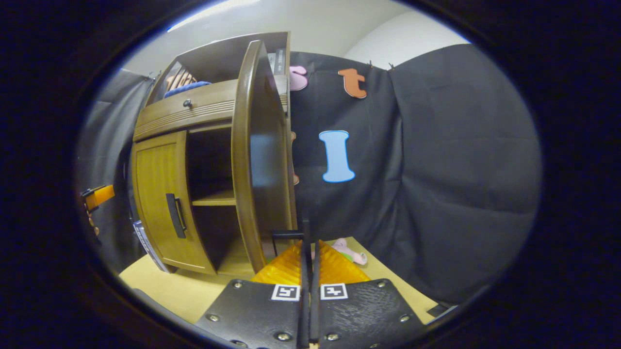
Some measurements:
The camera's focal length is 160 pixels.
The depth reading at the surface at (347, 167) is 31.7 inches.
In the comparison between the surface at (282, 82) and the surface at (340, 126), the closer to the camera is the surface at (282, 82).
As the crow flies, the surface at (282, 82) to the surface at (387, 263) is 54.3 inches.
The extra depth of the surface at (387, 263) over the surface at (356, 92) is 5.0 inches.
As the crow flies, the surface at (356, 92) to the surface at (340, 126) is 12.3 inches.
